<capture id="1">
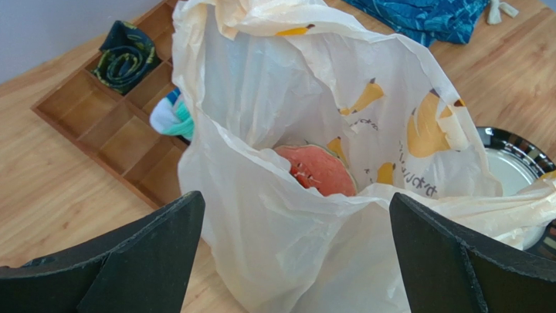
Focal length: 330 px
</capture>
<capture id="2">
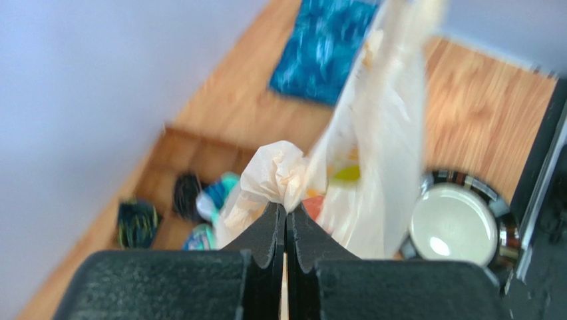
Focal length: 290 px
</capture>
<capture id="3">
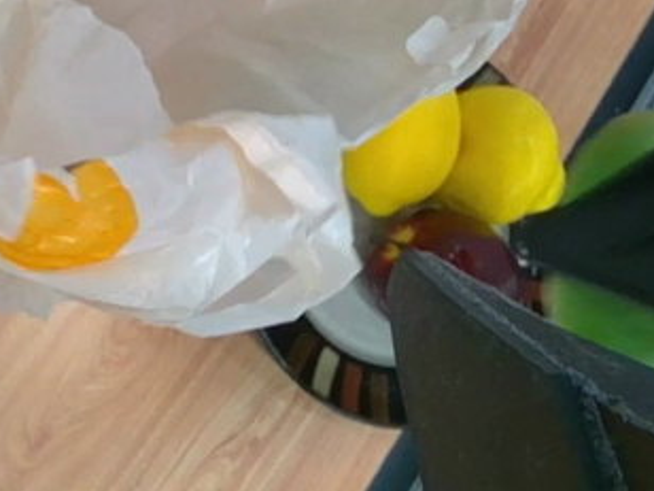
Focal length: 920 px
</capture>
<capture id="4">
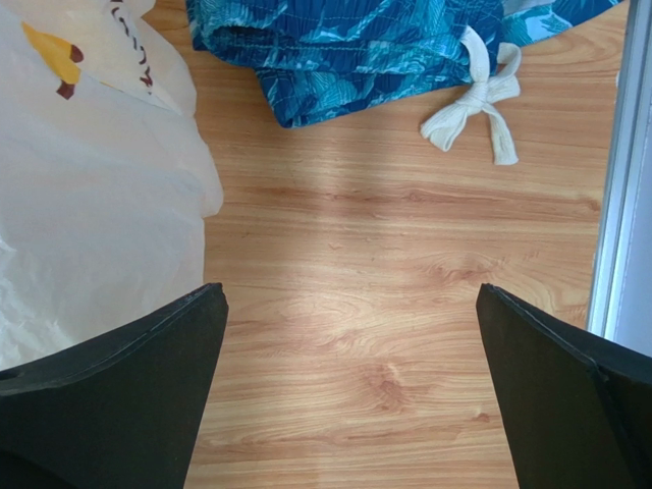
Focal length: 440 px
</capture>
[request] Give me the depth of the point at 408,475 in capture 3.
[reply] 563 millimeters
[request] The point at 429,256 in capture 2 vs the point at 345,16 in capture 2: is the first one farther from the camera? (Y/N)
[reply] N
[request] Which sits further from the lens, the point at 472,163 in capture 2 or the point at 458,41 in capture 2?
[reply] the point at 458,41 in capture 2
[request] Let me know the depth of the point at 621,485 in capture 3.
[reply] 90 millimeters
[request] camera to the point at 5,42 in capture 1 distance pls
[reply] 501 millimeters
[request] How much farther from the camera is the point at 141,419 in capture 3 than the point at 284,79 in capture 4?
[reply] 205 millimeters
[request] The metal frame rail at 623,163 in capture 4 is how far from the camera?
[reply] 327 millimeters
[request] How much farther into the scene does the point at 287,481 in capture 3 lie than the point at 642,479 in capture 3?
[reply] 428 millimeters
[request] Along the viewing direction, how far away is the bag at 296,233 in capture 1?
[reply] 261 millimeters
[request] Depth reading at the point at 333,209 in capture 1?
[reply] 235 millimeters
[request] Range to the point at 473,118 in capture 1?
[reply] 535 millimeters
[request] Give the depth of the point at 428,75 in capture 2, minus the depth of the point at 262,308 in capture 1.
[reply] 277 millimeters
